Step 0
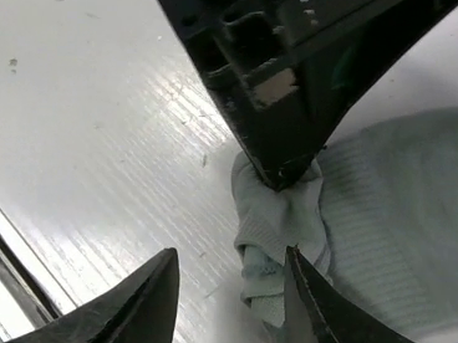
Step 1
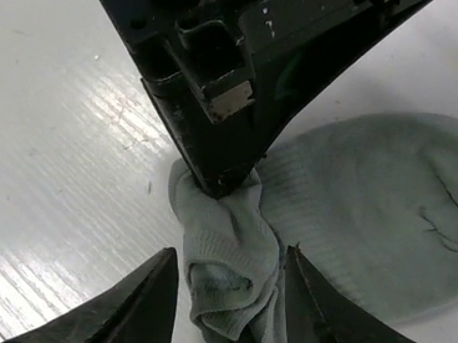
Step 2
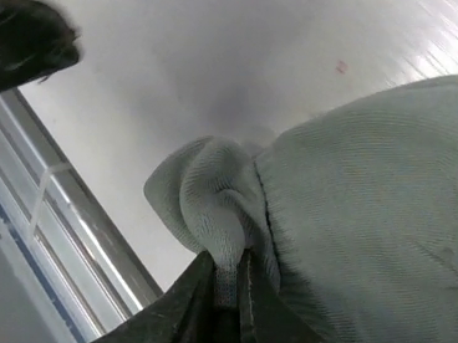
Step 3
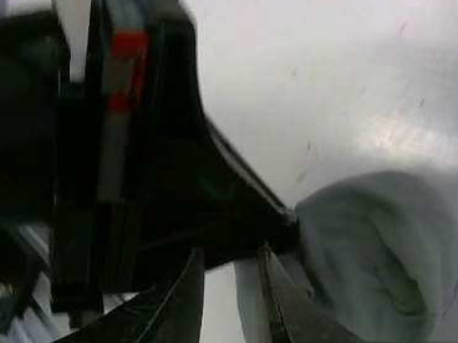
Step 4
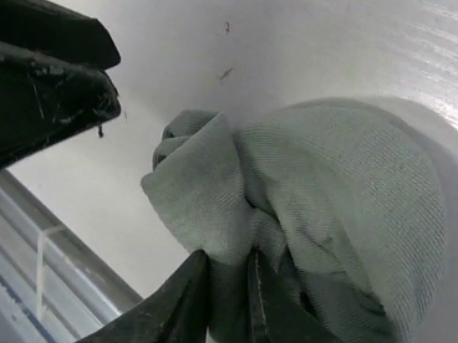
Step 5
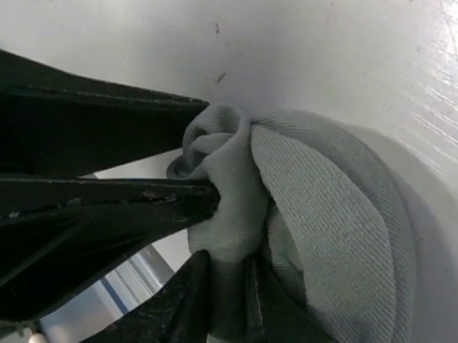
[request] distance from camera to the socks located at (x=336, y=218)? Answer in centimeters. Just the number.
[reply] 10.9
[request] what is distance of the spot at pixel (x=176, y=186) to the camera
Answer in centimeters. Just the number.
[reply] 12.8
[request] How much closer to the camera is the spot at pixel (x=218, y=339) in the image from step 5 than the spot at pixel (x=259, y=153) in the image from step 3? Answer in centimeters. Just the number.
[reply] 11.4
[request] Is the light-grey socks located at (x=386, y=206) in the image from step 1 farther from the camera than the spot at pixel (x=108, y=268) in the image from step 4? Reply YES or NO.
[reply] NO.
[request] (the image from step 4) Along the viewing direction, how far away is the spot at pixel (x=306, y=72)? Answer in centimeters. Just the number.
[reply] 14.0
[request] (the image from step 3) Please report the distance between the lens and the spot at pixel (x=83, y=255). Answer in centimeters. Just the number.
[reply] 14.2
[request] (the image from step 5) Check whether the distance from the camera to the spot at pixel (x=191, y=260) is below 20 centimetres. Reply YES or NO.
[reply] YES.
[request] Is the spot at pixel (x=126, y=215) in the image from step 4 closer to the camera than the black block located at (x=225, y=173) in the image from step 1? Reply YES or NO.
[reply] NO.
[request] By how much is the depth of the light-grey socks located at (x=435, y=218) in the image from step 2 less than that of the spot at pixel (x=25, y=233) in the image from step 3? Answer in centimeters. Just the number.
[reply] 31.6
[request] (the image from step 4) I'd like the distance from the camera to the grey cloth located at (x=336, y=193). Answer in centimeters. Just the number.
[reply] 12.5
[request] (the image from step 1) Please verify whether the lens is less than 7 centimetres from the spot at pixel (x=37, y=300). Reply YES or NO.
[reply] NO.
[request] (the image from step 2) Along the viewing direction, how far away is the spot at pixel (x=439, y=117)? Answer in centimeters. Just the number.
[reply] 10.1
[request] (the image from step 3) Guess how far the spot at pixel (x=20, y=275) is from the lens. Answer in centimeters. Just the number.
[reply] 39.4
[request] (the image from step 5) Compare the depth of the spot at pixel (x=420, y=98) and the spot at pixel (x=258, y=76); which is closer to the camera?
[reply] spot at pixel (x=420, y=98)
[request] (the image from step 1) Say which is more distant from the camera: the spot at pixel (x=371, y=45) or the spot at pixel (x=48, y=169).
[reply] spot at pixel (x=48, y=169)
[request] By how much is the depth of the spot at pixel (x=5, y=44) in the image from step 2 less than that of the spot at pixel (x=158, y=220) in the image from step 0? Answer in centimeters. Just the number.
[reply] 10.0
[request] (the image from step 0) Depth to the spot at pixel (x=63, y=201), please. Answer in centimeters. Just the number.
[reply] 20.6
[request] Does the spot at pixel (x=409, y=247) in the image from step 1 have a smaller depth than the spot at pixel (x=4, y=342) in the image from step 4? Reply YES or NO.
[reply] YES.
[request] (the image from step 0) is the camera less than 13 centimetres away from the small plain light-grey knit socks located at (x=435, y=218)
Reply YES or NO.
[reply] NO.
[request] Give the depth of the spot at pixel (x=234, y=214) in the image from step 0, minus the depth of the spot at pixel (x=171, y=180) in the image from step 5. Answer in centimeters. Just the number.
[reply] 6.5
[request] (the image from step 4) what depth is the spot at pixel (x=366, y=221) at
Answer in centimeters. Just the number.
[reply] 11.7
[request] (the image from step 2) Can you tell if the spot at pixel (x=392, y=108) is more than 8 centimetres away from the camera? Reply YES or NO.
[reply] YES.
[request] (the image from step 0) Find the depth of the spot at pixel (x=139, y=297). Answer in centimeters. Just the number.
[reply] 10.5
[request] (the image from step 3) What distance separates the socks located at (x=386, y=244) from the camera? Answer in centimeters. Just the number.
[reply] 18.2
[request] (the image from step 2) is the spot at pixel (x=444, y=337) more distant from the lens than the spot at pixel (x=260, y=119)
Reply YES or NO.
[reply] NO.
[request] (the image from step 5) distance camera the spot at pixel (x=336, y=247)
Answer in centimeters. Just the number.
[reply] 10.9
